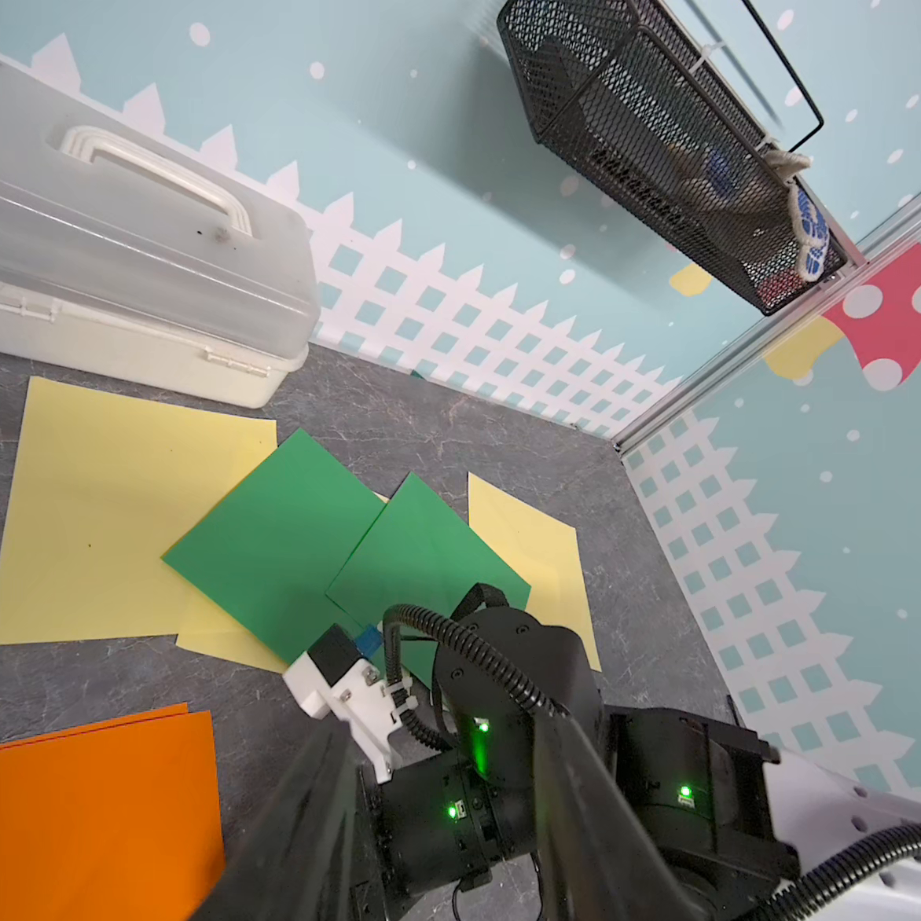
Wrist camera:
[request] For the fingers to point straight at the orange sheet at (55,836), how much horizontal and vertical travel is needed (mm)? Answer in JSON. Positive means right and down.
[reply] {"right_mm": -200, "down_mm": 202}
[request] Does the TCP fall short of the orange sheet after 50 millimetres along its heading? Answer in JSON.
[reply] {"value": true}
